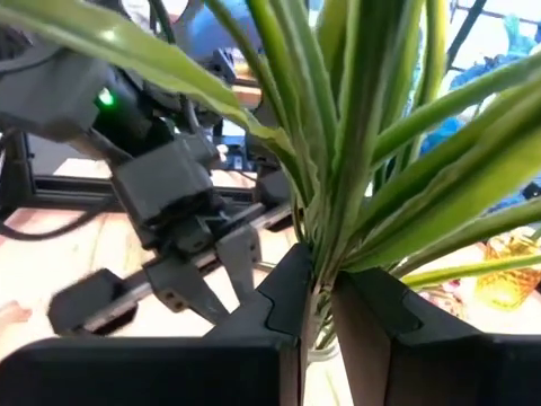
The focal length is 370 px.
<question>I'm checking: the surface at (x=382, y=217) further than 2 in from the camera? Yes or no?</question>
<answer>Yes.</answer>
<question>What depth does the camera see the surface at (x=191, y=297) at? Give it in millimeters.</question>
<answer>From the lens, the surface at (x=191, y=297) is about 231 mm away.</answer>
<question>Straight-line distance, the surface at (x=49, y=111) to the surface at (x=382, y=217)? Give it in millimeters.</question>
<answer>Measured in 3D, the distance from the surface at (x=49, y=111) to the surface at (x=382, y=217) is 190 mm.</answer>
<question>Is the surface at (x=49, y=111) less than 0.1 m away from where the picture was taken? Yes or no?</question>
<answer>No.</answer>
